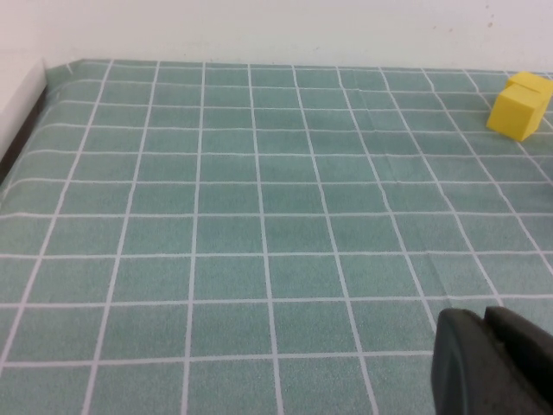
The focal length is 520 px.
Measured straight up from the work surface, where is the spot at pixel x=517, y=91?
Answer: Approximately 3.6 cm
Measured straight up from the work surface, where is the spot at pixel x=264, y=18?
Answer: Approximately 4.8 cm
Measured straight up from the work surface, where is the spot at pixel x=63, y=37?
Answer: Approximately 1.8 cm
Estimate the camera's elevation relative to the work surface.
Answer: Approximately 24.9 cm
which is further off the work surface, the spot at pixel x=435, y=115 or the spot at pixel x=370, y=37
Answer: The spot at pixel x=370, y=37
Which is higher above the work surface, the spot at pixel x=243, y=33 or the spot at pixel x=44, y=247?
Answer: The spot at pixel x=243, y=33
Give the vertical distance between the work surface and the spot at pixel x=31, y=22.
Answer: Approximately 3.2 cm
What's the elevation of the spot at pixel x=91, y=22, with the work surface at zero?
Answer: Approximately 3.5 cm
